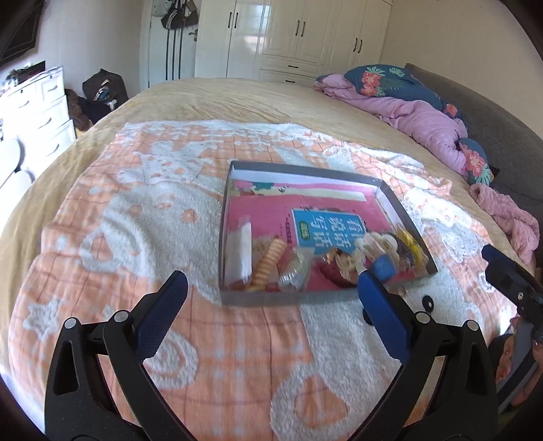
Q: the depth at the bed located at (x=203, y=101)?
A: 74 centimeters
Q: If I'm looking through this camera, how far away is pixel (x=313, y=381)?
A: 15 centimeters
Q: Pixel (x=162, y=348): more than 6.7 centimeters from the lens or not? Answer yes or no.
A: yes
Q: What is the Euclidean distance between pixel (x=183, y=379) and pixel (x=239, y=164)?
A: 31 centimeters
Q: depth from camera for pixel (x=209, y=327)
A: 18 centimeters
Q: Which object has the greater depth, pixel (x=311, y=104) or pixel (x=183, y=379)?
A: pixel (x=311, y=104)
